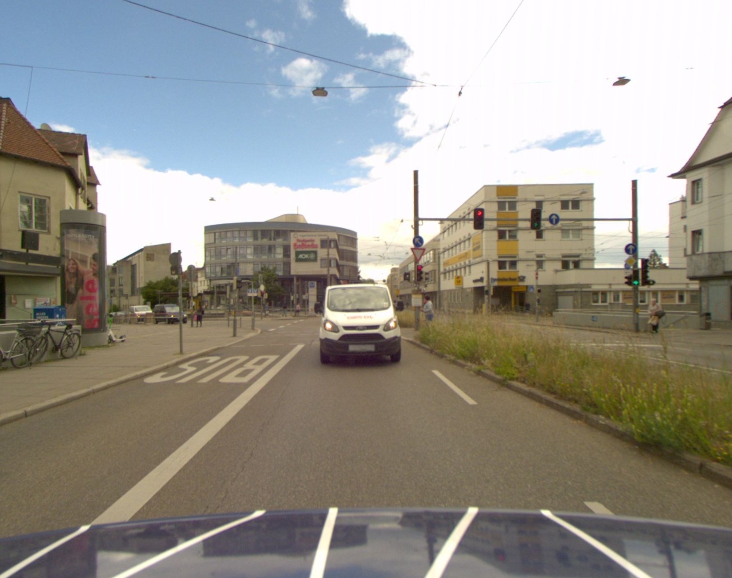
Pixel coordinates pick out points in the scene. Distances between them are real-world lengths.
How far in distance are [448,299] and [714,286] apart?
1713 inches

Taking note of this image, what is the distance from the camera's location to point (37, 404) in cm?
608

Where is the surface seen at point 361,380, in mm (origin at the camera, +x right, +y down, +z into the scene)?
(-127, 1914, 8580)

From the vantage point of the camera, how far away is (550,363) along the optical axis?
7.70 m

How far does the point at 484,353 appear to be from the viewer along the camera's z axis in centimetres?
885

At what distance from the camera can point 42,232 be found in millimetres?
19692

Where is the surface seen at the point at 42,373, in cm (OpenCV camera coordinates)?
(-735, 192, 877)

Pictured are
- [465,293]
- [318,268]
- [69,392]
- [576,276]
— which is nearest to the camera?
[69,392]

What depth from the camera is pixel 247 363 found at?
35.9ft

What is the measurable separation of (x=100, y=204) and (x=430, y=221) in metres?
26.7

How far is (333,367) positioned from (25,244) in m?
16.5

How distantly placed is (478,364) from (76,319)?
43.0 ft

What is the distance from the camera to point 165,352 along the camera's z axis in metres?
13.4

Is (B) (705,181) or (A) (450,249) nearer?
(B) (705,181)

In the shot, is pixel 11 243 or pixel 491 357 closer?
pixel 491 357

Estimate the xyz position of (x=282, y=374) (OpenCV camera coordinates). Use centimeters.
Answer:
(-197, 198, 938)

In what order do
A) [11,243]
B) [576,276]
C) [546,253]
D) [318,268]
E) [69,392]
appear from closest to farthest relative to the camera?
[69,392], [11,243], [576,276], [546,253], [318,268]

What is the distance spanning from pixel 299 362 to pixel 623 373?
7.85 meters

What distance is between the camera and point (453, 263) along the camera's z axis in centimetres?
6461

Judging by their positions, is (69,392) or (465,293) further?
(465,293)

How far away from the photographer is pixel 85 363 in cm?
1039

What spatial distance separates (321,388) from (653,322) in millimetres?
19449

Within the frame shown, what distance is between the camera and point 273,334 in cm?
2069
